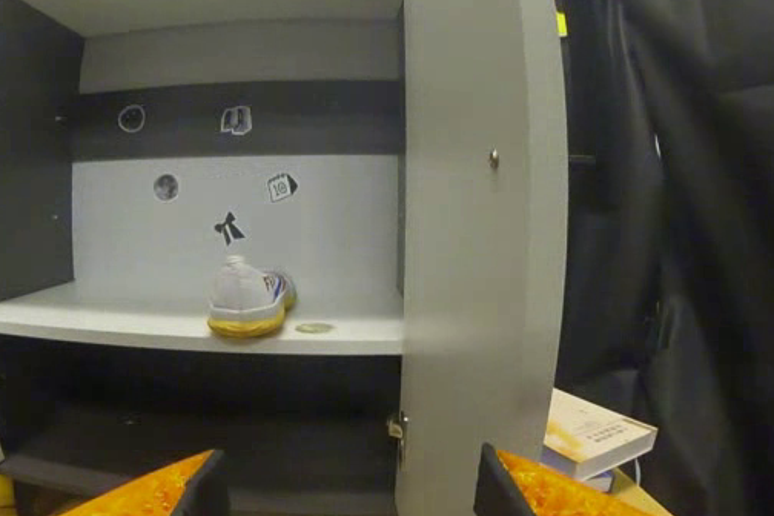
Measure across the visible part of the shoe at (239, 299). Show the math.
Actual size ≈ 6.4 cm
Edges: (214, 289), (282, 316)
Size in pixels = √((282 − 214)² + (316 − 289)²) = 73 px
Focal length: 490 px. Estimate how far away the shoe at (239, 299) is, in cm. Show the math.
Depth = focal length × actual size ÷ size in pixels = 490 × 6.4 ÷ 73 = 43.0 cm
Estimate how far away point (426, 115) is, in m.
0.317
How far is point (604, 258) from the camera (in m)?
0.968
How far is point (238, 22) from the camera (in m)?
0.630
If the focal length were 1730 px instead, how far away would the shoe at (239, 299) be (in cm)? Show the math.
Depth = focal length × actual size ÷ size in pixels = 1730 × 6.4 ÷ 73 = 151.7 cm
